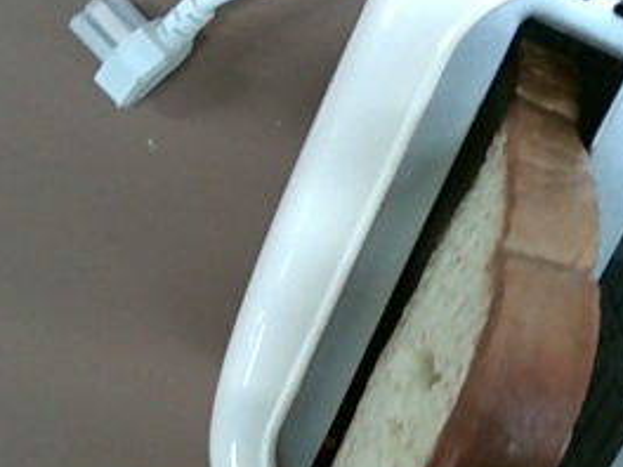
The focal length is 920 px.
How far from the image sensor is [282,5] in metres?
0.35

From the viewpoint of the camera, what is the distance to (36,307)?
416mm

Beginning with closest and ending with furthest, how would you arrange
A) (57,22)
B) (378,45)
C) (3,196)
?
(378,45) → (57,22) → (3,196)

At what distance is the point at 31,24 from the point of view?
1.222 ft

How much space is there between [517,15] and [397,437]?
0.09m

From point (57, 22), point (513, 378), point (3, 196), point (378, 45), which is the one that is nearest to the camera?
point (513, 378)

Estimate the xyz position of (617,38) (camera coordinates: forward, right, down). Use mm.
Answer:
(185, 64, -41)

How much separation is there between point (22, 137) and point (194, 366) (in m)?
0.12

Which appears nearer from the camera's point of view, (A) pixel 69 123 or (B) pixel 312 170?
(B) pixel 312 170

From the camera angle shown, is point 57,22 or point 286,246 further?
point 57,22

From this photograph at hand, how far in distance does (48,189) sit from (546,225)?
0.920 ft

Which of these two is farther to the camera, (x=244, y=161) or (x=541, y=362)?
(x=244, y=161)

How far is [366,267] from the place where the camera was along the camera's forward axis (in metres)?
0.21

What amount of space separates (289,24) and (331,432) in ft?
0.59

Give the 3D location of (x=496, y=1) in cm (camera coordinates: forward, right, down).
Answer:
(18.3, 3.8, -4.8)

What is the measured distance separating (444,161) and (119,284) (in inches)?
9.28

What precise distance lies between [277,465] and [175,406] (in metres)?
0.20

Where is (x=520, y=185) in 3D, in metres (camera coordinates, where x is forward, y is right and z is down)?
(0.164, 0.038, -0.009)

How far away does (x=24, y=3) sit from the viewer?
1.215ft

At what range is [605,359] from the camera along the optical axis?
0.749 feet

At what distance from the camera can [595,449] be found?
225 mm

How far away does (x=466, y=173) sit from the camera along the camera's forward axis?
0.20 metres

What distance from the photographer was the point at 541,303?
14.2 cm
